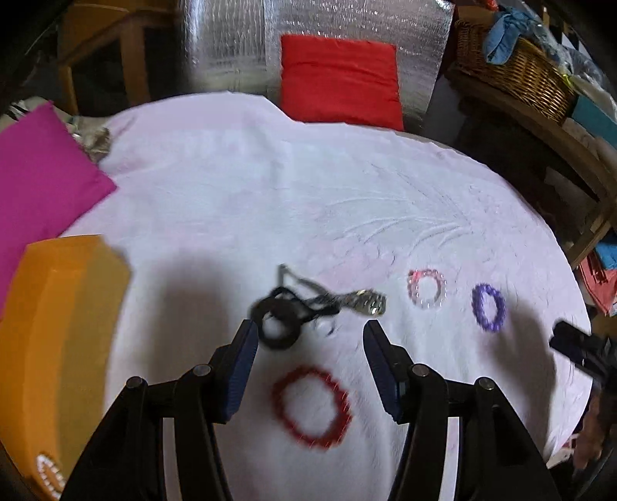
Need the farther of pixel (163,380) and pixel (300,103) from the camera. Answer in JSON.
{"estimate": "pixel (300,103)"}

the camera and pixel (199,323) less than 40 centimetres apart? Answer in JSON.
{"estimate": true}

How far off is pixel (356,287) from pixel (199,323) in centimetres? Answer in JSON.
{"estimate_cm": 14.4}

Pixel (189,175) and pixel (103,257): which one is nearer to the camera? Answer in JSON.
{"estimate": "pixel (103,257)"}

Range to pixel (356,287) in centimetres? Answer in JSON.
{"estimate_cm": 21.4}

Distance of pixel (170,163) from the lens in centimetres? Answer in JSON.
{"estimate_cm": 37.2}

